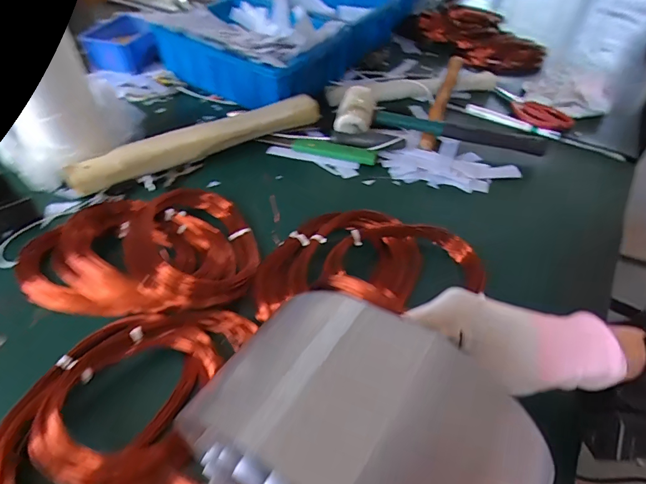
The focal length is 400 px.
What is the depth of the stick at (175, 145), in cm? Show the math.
Edge pixels: (66, 182), (316, 102)
Real span ≈ 34.9 cm
Span in pixels = √((316 - 66)² + (182 - 102)²) = 262 px
Distance = focal length · real span / span in pixels = 400 · 34.9 / 262 = 53.3 cm
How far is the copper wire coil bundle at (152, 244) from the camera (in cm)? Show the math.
Edge pixels: (15, 266), (257, 244)
Real span ≈ 24.6 cm
Span in pixels = √((257 - 15)² + (266 - 244)²) = 243 px
Distance = focal length · real span / span in pixels = 400 · 24.6 / 243 = 40.5 cm
